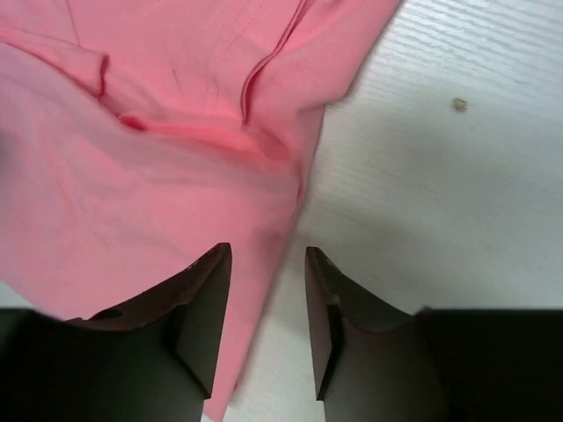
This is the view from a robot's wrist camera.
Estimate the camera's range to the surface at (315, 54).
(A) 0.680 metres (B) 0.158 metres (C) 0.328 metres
B
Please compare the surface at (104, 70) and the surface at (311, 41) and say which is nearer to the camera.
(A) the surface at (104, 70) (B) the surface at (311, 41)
B
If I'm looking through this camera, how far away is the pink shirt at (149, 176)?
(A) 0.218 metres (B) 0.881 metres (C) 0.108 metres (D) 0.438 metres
A
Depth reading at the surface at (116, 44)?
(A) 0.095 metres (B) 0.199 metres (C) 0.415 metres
B
